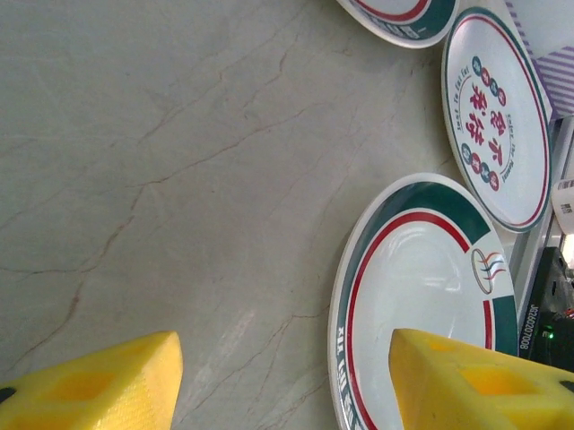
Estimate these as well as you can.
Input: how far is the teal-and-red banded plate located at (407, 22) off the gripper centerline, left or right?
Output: 0.081 m to the right, approximately.
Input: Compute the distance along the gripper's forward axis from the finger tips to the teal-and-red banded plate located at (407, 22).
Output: Roughly 0.189 m ahead of the tips.
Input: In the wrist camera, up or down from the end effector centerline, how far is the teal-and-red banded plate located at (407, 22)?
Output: 0.086 m up in the tool frame.
